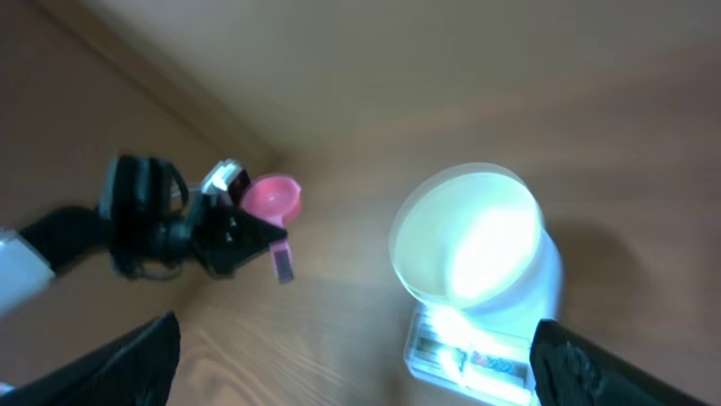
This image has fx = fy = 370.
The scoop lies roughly 0.399 m from the fingertips.
